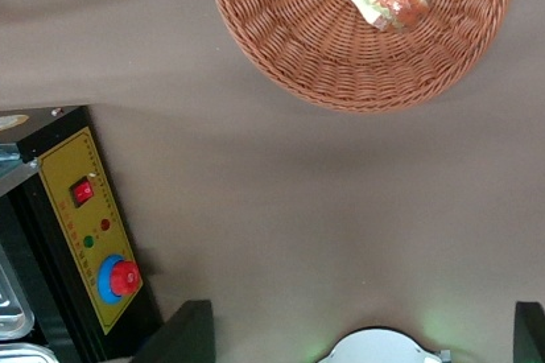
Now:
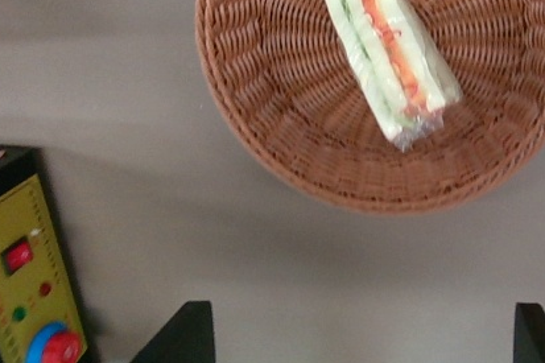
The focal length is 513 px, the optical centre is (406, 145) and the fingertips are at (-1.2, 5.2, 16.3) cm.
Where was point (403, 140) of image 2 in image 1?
[381, 23]
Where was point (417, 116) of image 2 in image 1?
[389, 1]
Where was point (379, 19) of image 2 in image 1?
out of view
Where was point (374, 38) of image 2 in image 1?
out of view
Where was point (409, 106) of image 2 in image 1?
out of view
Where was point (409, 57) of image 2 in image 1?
out of view
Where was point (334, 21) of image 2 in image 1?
out of view
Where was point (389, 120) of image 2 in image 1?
[369, 8]
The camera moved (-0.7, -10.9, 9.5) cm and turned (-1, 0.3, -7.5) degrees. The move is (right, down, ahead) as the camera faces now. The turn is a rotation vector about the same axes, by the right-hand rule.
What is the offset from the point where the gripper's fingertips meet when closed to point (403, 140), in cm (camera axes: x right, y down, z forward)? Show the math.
Same point in image 1: (381, 23)
Lens distortion: small
Corrected for the turn = (381, 23) rotated by (1, -0.3, 7.5) degrees = (395, 11)
Shift in y = 11 - 140 = -129 px
Pixels from centre = 11 - 145 = -134 px
Depth = (focal length · move down - pixels from centre · move ahead) / shift = (513 · (-10.9) - (-134) · 9.5) / (-129) = (-5591.7 - (-1273)) / (-129) = -4318.7 / (-129) = 33.5 cm
Right of the camera = (x - centre x) · depth / focal length = (403 - 406) · 33.5 / 513 = -0.2 cm
Down from the camera = (y - centre y) · depth / focal length = (140 - 145) · 33.5 / 513 = -0.3 cm
From the fingertips = (right, down, depth) - fingertips = (-0.2, -0.3, 33.5) - (-1.2, 5.2, 16.3) = (1.0, -5.5, 17.2) cm
Between the fingers? no
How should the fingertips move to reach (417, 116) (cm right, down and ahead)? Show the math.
Same point in image 1: (389, 1)
Lens distortion: small
Corrected for the turn = (389, 1) rotated by (1, -0.3, 7.5) degrees = (406, -10)
Shift in y = -10 - 116 = -126 px
Pixels from centre = -10 - 145 = -155 px
Depth = (focal length · move down - pixels from centre · move ahead) / shift = (513 · (-10.9) - (-155) · 9.5) / (-126) = (-5591.7 - (-1472.5)) / (-126) = -4119.2 / (-126) = 32.7 cm
Right of the camera = (x - centre x) · depth / focal length = (417 - 406) · 32.7 / 513 = 0.7 cm
Down from the camera = (y - centre y) · depth / focal length = (116 - 145) · 32.7 / 513 = -1.8 cm
From the fingertips = (right, down, depth) - fingertips = (0.7, -1.8, 32.7) - (-1.2, 5.2, 16.3) = (1.9, -7.0, 16.4) cm
Between the fingers? no
